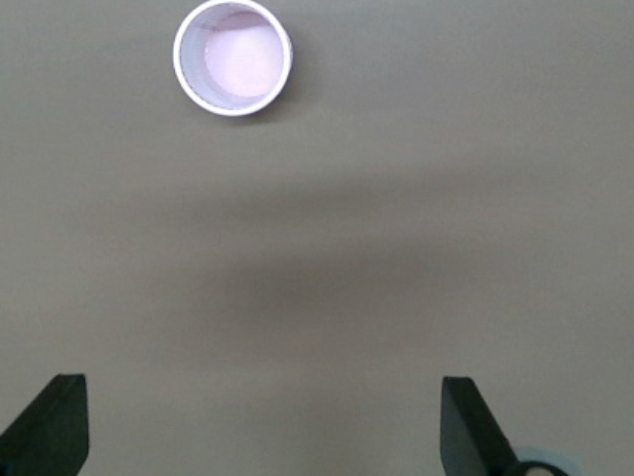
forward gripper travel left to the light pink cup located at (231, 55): 395 millimeters
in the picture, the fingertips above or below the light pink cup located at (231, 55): below
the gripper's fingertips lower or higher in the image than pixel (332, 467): higher
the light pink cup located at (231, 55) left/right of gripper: left
